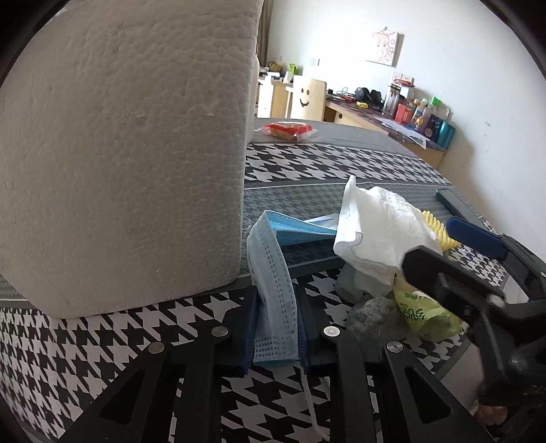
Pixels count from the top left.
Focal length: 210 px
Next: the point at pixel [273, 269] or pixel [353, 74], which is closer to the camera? point at pixel [273, 269]
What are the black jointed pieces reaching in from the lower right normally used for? They are gripper fingers, used for grasping and picking things up.
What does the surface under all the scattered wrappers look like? It is a tabletop with a black-and-white woven or checked pattern.
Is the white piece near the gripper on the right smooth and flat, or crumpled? It is crumpled.
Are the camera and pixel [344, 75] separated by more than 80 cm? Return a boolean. True
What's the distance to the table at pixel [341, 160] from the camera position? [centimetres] 29.2
